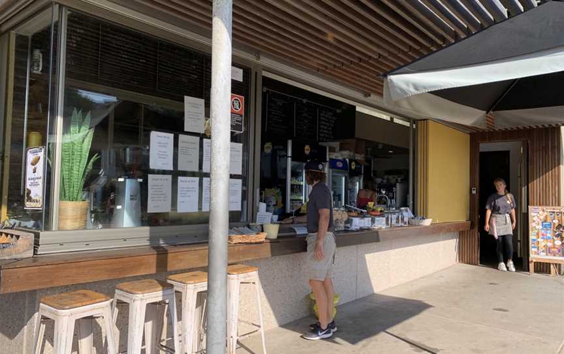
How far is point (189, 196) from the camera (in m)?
3.74
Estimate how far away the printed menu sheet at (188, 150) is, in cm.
376.6
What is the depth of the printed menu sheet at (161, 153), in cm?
358.0
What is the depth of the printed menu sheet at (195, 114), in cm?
382.6
